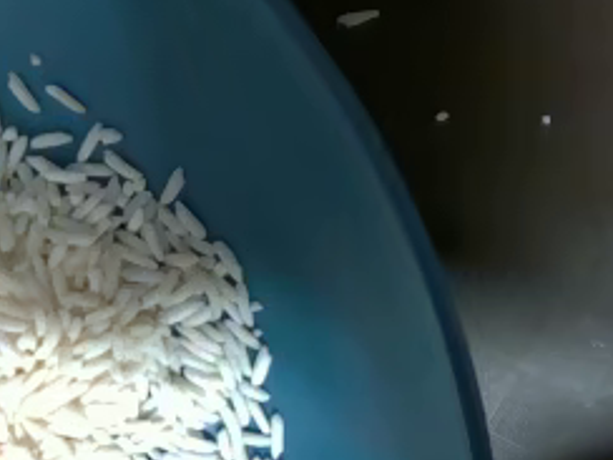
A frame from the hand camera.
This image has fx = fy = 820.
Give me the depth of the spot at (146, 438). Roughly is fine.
14 cm

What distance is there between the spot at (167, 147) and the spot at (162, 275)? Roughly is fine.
2 cm

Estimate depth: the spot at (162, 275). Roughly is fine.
13 cm

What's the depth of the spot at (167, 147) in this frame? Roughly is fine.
13 cm

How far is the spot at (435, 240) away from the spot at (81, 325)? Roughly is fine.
6 cm

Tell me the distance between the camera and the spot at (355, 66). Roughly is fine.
13 cm

